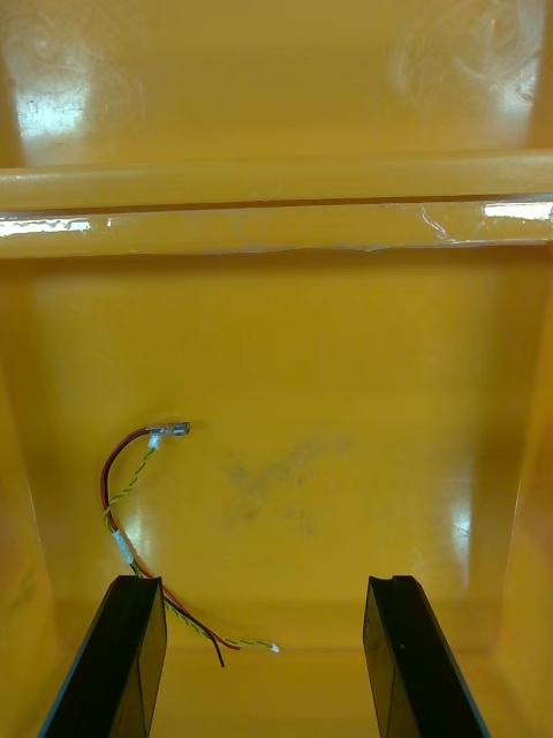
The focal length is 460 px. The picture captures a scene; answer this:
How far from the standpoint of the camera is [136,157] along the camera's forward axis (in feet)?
0.729

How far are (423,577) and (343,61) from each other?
29.6 cm

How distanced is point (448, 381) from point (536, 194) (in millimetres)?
114

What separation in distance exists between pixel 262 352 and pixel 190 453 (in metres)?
0.075

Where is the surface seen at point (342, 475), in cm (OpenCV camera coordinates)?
(4.5, 6.4, 27.1)

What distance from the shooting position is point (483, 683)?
291mm

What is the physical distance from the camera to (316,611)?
30.2 centimetres

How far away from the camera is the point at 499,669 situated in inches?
11.59

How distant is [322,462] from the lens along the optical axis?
0.883 feet

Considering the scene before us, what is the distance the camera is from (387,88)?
21.1 centimetres

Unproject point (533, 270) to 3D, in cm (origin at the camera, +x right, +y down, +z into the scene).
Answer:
(13.8, -5.1, 23.3)

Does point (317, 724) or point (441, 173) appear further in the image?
point (317, 724)

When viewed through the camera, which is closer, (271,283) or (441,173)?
(441,173)

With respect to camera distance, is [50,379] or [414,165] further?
[50,379]

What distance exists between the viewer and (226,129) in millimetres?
217

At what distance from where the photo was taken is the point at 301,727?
0.895 feet

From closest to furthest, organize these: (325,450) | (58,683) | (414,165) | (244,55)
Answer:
(414,165), (244,55), (325,450), (58,683)

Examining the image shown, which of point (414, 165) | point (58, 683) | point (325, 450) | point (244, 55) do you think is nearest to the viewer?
point (414, 165)

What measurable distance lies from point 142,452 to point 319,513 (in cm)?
11.4

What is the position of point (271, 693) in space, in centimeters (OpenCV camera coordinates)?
(0.3, 21.0, 29.1)

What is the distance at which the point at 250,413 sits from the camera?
261mm

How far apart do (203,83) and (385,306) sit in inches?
5.52

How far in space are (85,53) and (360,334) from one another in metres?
0.190
